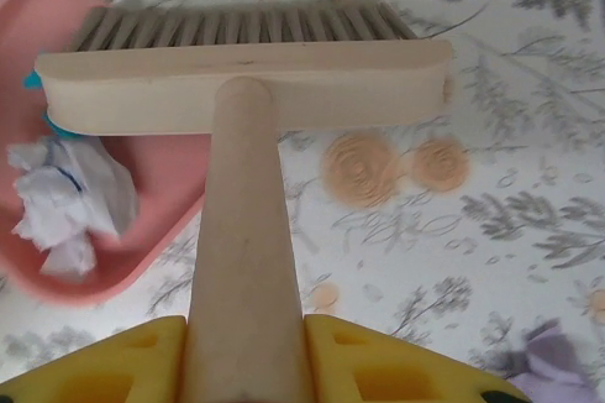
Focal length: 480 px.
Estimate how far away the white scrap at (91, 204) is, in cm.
22.3
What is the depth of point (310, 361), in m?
0.083
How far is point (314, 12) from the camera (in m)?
0.234
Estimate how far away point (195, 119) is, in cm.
17.5
